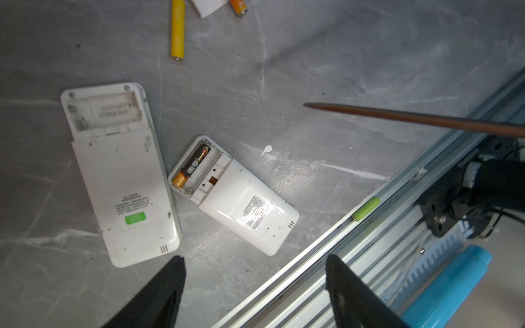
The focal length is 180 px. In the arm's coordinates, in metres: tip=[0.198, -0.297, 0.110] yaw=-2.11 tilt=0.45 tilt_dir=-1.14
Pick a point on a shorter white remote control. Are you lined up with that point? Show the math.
Shorter white remote control: pixel (244, 207)
Spot straight below the gripper: (232, 210)
Offset right in the image ~ 0.012 m
Offset up in the image ~ 0.001 m
Image right, in the arm's axes = (cos(yaw), sin(yaw)) = (cos(-2.11), sin(-2.11)) = (-0.513, -0.858)
Image up, in the arm's axes = (-sin(yaw), cos(yaw)) = (0.858, -0.513)
Move = offset right * image right + offset up * image up = 0.012 * (-0.513, -0.858) + 0.001 * (0.858, -0.513) = (-0.005, -0.011) m
Goal = tip + move = (0.198, -0.297) + (-0.005, -0.011) = (0.193, -0.308) m
Length of the move = sqrt((-0.005)**2 + (-0.011)**2) = 0.012 m
Lined up (within 0.02 m)? 0.012 < 0.02, so yes
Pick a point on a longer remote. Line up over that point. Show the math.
Longer remote: pixel (122, 175)
Spot straight below the gripper: (232, 210)
Offset right in the image ~ -0.086 m
Offset up in the image ~ 0.035 m
Image right, in the arm's axes = (cos(yaw), sin(yaw)) = (cos(-2.11), sin(-2.11)) = (-0.513, -0.858)
Image up, in the arm's axes = (-sin(yaw), cos(yaw)) = (0.858, -0.513)
Move = offset right * image right + offset up * image up = -0.086 * (-0.513, -0.858) + 0.035 * (0.858, -0.513) = (0.074, 0.056) m
Goal = tip + move = (0.198, -0.297) + (0.074, 0.056) = (0.272, -0.241) m
Length of the move = sqrt(0.074**2 + 0.056**2) = 0.093 m
Already lined up (within 0.02 m)? 0.093 >= 0.02, so no
